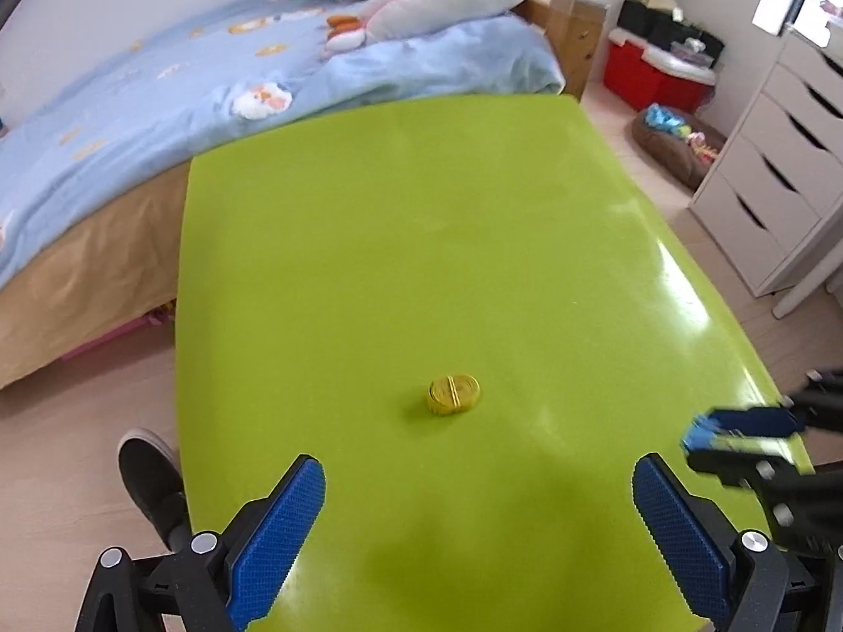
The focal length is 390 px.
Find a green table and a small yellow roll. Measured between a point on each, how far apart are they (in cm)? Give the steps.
Green table: pixel (412, 245), depth: about 28.5 cm
Small yellow roll: pixel (453, 393), depth: about 22.0 cm
Gap in the image plane: about 11.2 cm
Depth gap = 28.5 - 22.0 = 6.5 cm
Total distance = sqrt(gap in the image plane^2 + depth gap^2) = sqrt(11.2^2 + 6.5^2) = 12.9 cm
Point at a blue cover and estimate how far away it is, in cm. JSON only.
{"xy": [224, 75], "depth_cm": 40.8}
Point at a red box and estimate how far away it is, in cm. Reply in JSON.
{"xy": [651, 66], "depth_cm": 108.5}
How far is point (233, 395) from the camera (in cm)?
21.3
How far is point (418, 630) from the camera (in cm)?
16.8
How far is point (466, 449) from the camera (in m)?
0.219
